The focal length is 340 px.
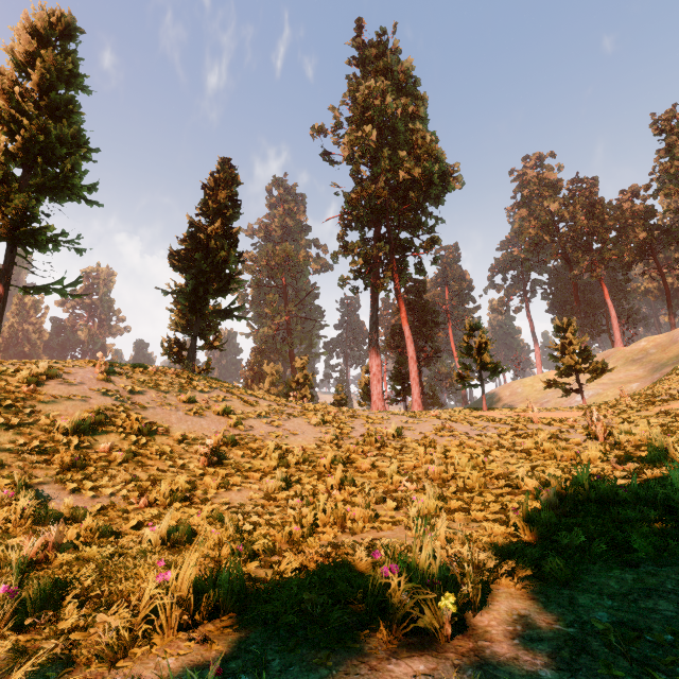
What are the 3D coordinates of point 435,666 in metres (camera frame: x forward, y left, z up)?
(1.65, -0.47, -1.59)

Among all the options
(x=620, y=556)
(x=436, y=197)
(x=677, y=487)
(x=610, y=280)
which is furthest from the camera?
(x=610, y=280)

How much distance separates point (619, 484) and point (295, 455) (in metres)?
7.09

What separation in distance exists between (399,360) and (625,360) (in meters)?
31.3

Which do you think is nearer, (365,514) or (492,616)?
(492,616)

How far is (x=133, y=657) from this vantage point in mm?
1724

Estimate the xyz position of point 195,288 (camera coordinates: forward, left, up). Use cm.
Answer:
(2017, 854, 306)

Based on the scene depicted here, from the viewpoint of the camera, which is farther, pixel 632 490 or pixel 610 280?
pixel 610 280

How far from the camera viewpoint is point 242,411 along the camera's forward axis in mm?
13398

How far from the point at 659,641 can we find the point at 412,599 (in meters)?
1.18

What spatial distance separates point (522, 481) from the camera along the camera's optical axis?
20.4 ft

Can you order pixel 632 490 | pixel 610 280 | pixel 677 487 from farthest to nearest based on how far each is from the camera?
pixel 610 280
pixel 632 490
pixel 677 487

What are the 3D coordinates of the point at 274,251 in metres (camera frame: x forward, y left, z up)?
(59.59, 11.45, 15.36)

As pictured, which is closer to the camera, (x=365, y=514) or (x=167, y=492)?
(x=365, y=514)

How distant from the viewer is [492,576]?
8.04ft

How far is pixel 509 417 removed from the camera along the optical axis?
16875 mm

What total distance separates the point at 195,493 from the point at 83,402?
18.8ft

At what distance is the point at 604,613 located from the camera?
1.99 m

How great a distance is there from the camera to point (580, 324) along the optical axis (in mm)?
57500

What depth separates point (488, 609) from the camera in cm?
215

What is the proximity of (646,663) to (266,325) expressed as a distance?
58.3 metres

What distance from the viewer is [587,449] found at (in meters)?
9.18

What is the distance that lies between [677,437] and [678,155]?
6082 cm
